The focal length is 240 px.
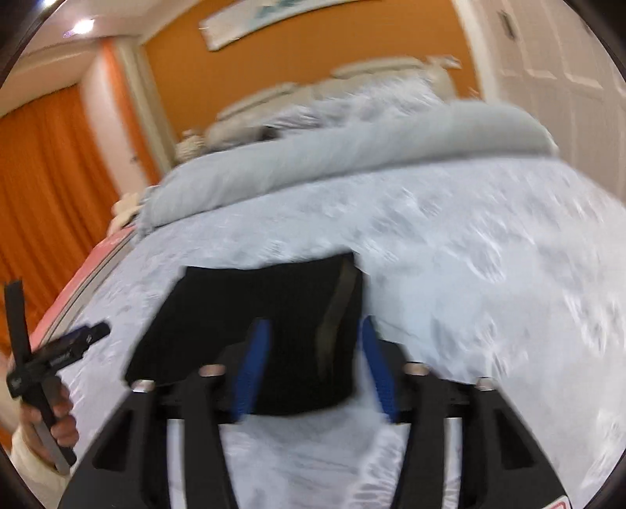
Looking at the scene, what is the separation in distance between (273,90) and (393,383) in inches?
73.47

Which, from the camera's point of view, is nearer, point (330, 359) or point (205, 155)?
point (330, 359)

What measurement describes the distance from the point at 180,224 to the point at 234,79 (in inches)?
56.88

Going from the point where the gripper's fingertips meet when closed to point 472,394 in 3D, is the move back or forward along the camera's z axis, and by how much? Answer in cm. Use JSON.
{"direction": "back", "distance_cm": 6.8}

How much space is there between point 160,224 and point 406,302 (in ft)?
3.642

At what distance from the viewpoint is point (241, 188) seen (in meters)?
0.800

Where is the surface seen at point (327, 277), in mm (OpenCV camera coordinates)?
(13, 14, 240)

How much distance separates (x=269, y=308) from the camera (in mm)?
237

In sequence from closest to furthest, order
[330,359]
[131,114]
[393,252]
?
[330,359], [393,252], [131,114]

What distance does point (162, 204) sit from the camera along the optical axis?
919mm

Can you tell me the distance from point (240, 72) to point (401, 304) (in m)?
2.056

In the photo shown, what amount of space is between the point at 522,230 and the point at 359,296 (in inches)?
11.47

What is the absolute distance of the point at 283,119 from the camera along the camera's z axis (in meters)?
1.099

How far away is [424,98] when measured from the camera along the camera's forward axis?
911mm

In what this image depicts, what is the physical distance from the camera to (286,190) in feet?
2.392

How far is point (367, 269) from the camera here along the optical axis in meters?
0.318

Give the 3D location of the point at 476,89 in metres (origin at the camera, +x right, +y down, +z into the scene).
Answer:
(1.252, -1.346, 1.196)

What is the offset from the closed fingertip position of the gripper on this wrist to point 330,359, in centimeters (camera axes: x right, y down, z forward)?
(1.1, 3.8, 5.0)

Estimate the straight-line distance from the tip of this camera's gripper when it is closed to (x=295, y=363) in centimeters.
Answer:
6.7

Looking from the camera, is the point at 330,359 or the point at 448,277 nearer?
the point at 330,359

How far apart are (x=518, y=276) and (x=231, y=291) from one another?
35.2 centimetres

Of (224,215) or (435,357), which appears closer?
(435,357)

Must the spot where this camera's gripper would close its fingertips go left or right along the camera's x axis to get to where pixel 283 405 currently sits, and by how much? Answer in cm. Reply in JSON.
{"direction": "left", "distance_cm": 2.6}

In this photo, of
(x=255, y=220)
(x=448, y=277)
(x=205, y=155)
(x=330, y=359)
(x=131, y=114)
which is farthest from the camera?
(x=131, y=114)

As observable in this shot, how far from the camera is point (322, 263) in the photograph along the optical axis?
260mm

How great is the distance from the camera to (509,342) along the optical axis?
16.5 cm

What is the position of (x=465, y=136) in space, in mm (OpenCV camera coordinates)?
(424, -357, 517)
